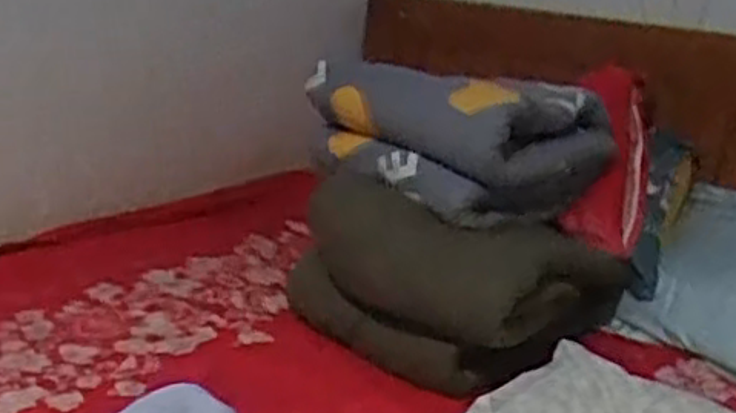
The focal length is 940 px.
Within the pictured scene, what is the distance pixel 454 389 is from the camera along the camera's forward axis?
151.1 cm

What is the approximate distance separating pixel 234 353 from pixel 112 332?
22.7cm

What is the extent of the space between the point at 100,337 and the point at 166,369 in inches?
5.95

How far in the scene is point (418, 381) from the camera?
1.53 metres

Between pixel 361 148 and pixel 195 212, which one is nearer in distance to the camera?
pixel 361 148

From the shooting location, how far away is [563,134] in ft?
5.40

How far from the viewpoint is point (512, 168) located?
5.124 feet

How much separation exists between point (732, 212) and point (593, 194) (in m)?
0.26

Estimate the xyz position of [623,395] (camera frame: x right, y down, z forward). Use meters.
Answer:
(0.396, 0.293, 1.461)

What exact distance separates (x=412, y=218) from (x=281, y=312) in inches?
11.89

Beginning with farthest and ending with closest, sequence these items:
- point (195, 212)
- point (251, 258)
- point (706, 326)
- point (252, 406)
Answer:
point (195, 212) > point (251, 258) > point (706, 326) > point (252, 406)

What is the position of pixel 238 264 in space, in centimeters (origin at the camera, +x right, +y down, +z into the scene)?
(-26.8, 12.1, 193.9)

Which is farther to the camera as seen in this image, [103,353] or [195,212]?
[195,212]

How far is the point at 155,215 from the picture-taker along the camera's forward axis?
2100 millimetres

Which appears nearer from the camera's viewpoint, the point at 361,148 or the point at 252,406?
the point at 252,406

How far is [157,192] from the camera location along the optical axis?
219.6cm

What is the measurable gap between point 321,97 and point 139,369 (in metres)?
0.59

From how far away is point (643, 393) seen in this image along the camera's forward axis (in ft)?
4.83

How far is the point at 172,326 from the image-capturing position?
5.575 ft

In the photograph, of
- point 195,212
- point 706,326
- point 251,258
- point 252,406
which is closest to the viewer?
point 252,406

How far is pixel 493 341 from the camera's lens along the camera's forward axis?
1.53 m

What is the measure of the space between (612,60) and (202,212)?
1.03m

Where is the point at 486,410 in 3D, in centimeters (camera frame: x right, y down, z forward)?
(17.6, 30.3, 139.8)
